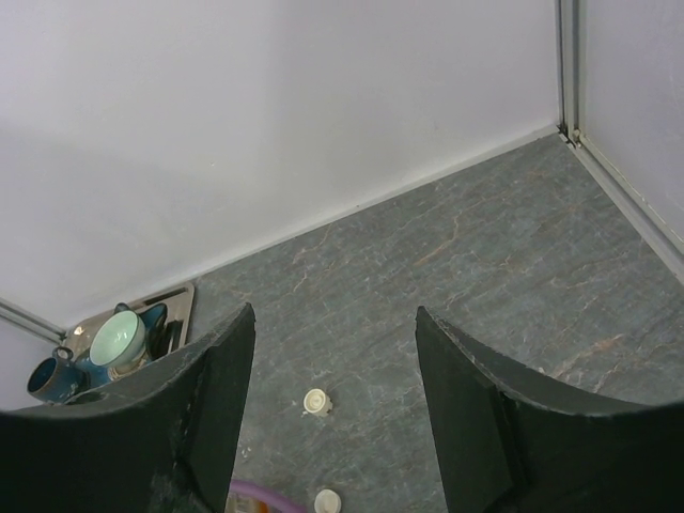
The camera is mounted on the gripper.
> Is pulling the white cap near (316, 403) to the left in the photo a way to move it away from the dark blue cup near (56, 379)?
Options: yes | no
no
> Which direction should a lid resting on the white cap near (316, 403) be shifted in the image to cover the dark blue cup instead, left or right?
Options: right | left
left
